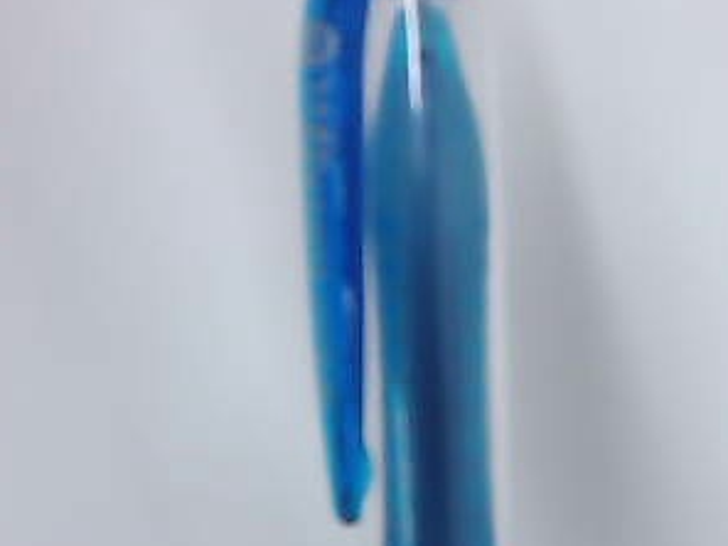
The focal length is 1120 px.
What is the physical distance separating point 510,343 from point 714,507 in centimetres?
4.1

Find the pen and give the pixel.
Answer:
[414,333]

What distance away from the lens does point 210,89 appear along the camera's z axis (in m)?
0.173

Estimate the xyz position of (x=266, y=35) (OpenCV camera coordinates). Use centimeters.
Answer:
(-1.4, -3.4, 17.2)

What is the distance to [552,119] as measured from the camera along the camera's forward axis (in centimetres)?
16.8

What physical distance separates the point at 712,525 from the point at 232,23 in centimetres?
10.5

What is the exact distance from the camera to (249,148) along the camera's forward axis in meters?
0.173

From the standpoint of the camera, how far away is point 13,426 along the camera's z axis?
17.8cm

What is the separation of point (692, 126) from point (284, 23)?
0.062 meters

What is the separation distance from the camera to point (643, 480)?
168 millimetres

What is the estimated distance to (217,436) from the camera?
175 mm

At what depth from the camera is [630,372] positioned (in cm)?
16.8

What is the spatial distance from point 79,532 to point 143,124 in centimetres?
6.3

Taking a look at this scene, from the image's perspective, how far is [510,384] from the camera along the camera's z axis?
0.557 feet

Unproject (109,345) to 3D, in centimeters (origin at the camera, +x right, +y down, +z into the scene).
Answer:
(-3.8, 1.1, 17.6)
